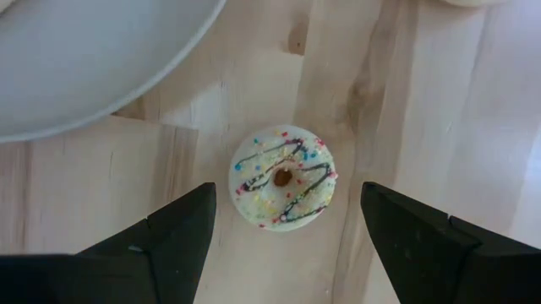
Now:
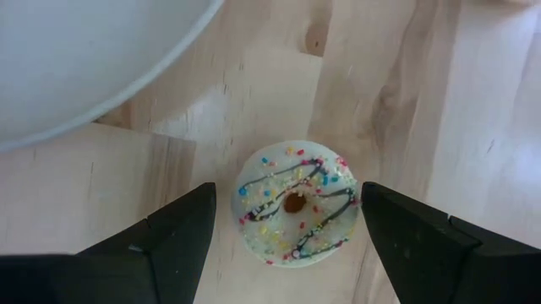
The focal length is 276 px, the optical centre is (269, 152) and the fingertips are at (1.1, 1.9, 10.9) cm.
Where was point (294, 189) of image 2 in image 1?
[281, 165]
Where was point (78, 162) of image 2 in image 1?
[101, 152]
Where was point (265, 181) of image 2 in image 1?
[256, 158]
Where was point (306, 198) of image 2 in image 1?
[291, 172]
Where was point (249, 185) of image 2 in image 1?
[243, 162]
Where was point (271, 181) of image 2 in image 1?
[261, 158]
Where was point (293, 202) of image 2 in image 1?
[281, 177]
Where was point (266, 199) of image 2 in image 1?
[257, 173]
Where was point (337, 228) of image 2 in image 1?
[317, 196]
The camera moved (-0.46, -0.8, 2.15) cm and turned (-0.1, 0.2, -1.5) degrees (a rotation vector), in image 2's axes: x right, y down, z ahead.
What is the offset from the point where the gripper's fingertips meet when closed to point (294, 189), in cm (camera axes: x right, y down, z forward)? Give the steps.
Match in image 1: (281, 165)
Lens distortion: small
With the camera's turn undone = (281, 165) rotated by (0.1, -0.2, 1.5) degrees = (280, 165)
Disparity in y = 165 − 189 = -24 px
Pixels from centre = 165 − 152 = 13 px
Depth = (focal length × move down − pixels from centre × move ahead) ÷ disparity = (276 × (-0.8) − 13 × 2.15) ÷ (-24) = (-220.8 − 27.95) ÷ (-24) = -248.75 ÷ (-24) = 10.4 cm
Right of the camera = (x − centre x) × depth ÷ focal length = (294 − 269) × 10.4 ÷ 276 = 0.9 cm
Down from the camera = (y − centre y) × depth ÷ focal length = (189 − 152) × 10.4 ÷ 276 = 1.4 cm
Offset = (right, down, depth) − fingertips = (0.9, 1.4, 10.4) − (1.1, 1.9, 10.9) = (-0.2, -0.5, -0.5) cm
Between the fingers? yes
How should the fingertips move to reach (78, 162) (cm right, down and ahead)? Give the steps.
Match in image 1: (101, 152)
Lens distortion: small
With the camera's turn undone = (101, 152) rotated by (0.1, -0.2, 1.5) degrees = (100, 147)
Disparity in x = 100 − 78 = 22 px
Pixels from centre = 100 − 269 = -169 px
Depth = (focal length × move right − pixels from centre × move ahead) ÷ disparity = (276 × (-0.46) − (-169) × 2.15) ÷ 22 = (-126.96 − (-363.35)) ÷ 22 = 236.39 ÷ 22 = 10.7 cm
Right of the camera = (x − centre x) × depth ÷ focal length = (78 − 269) × 10.7 ÷ 276 = -7.4 cm
Down from the camera = (y − centre y) × depth ÷ focal length = (162 − 152) × 10.7 ÷ 276 = 0.4 cm
Offset = (right, down, depth) − fingertips = (-7.4, 0.4, 10.7) − (1.1, 1.9, 10.9) = (-8.5, -1.5, -0.2) cm
Between the fingers? no
